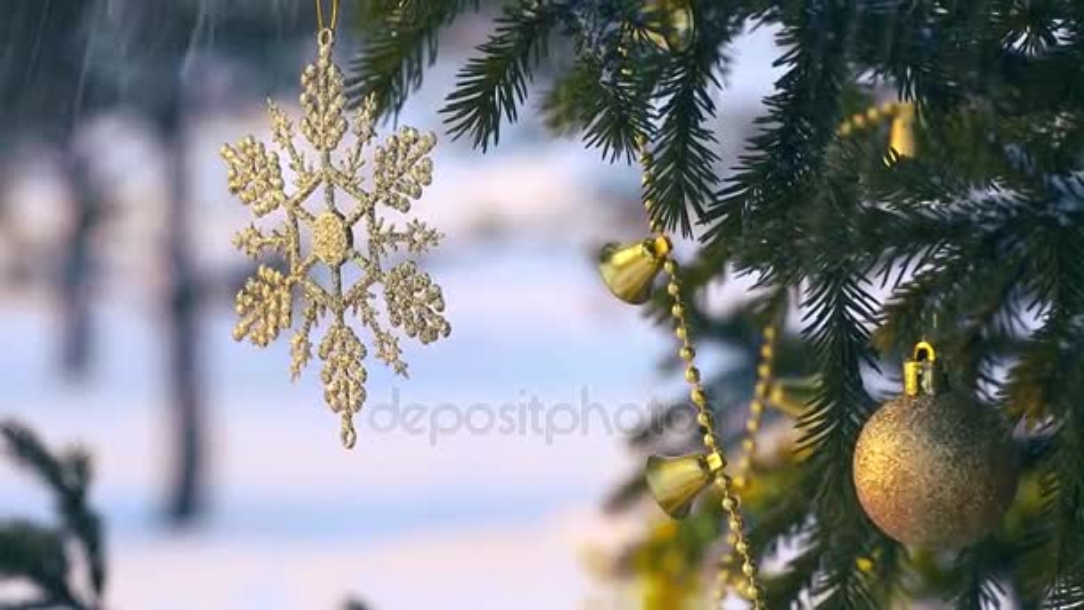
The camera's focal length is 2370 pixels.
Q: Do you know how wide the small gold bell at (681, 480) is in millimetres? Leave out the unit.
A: 23
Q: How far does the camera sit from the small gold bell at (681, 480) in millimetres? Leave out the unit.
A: 697
